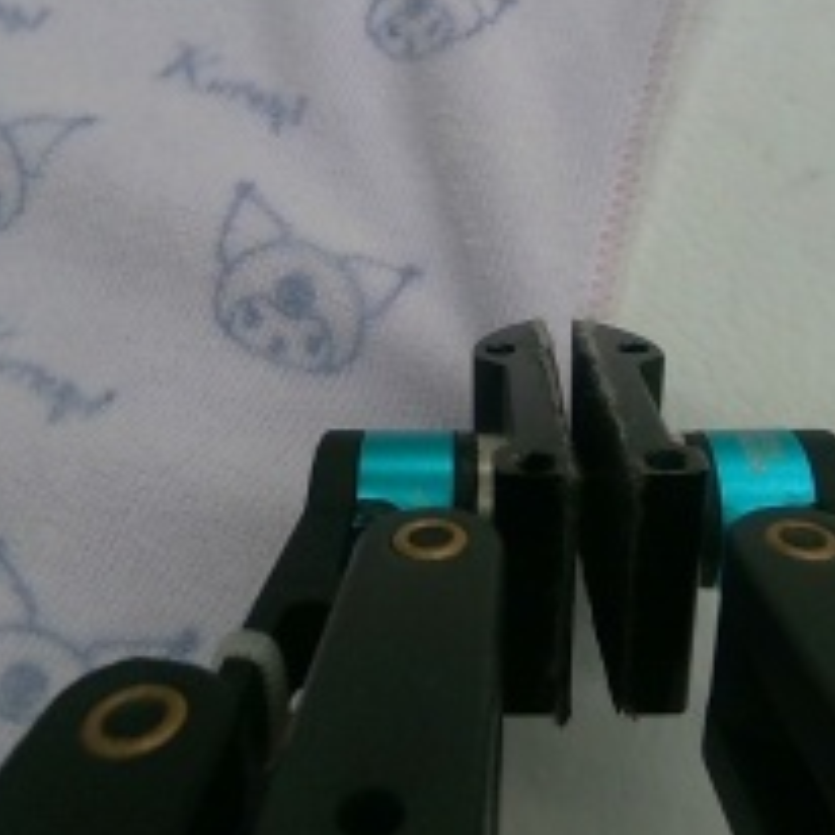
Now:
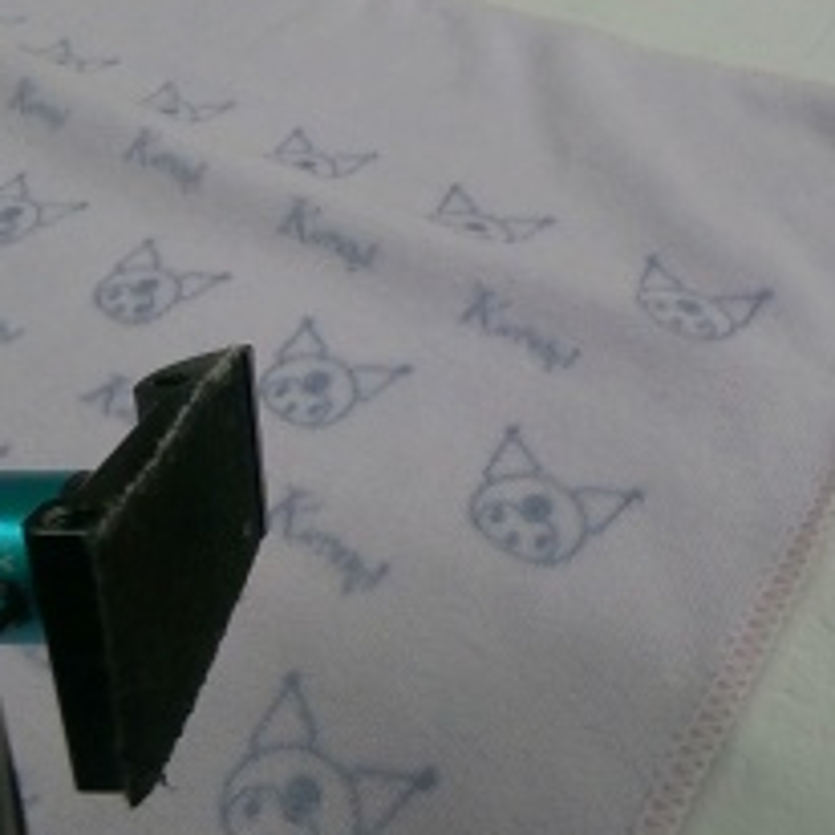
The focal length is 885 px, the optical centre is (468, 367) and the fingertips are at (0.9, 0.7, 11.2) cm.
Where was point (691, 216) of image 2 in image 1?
out of view
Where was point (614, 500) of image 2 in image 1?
[388, 276]
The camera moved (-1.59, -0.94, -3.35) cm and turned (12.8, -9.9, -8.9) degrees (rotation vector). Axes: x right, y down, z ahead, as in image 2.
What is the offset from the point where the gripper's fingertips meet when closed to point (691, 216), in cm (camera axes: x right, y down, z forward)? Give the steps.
In image 1: out of view, so can't triangulate
Depth by eye ≈ 20.9 cm
Right of the camera = (x - centre x) × depth / focal length = (691 - 468) × 20.9 / 885 = 5.3 cm
Down from the camera = (y - centre y) × depth / focal length = (216 - 367) × 20.9 / 885 = -3.6 cm
From the fingertips = (right, down, depth) - fingertips = (5.3, -3.6, 20.9) - (0.9, 0.7, 11.2) = (4.4, -4.3, 9.7) cm
If I closed now, would that point be between the fingertips? no
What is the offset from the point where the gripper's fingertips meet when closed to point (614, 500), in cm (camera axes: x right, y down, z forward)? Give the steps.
In image 1: (388, 276)
Lens distortion: small
With the camera's turn undone = (388, 276) rotated by (-12.8, 9.9, 8.9) degrees = (541, 475)
Disparity in x = 541 - 614 = -73 px
Pixels from centre = 541 - 468 = 73 px
Depth = (focal length × move right - pixels from centre × move ahead) / disparity = (885 × (-1.59) - 73 × (-3.35)) / (-73) = (-1407.15 - (-244.55)) / (-73) = -1162.6 / (-73) = 15.9 cm
Right of the camera = (x - centre x) × depth / focal length = (614 - 468) × 15.9 / 885 = 2.6 cm
Down from the camera = (y - centre y) × depth / focal length = (500 - 367) × 15.9 / 885 = 2.4 cm
From the fingertips = (right, down, depth) - fingertips = (2.6, 2.4, 15.9) - (0.9, 0.7, 11.2) = (1.7, 1.7, 4.7) cm
If I closed now, would that point be between the fingertips? no
